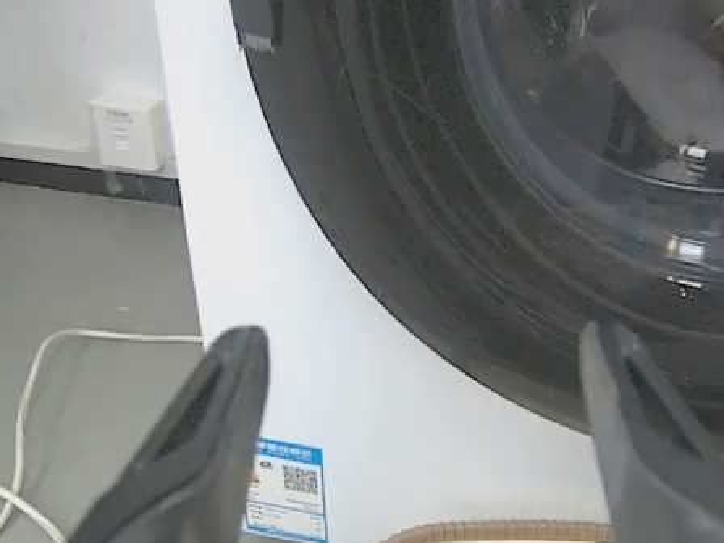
What's the camera depth reading for the spot at (x=181, y=307)? A rough figure will do.
0.96 meters
From where this photo was taken, how far away is the spot at (x=42, y=322)? A rough figure will do.
0.96 meters
what is distance of the spot at (x=314, y=319) to the camera
A rough figure will do.
0.50 meters
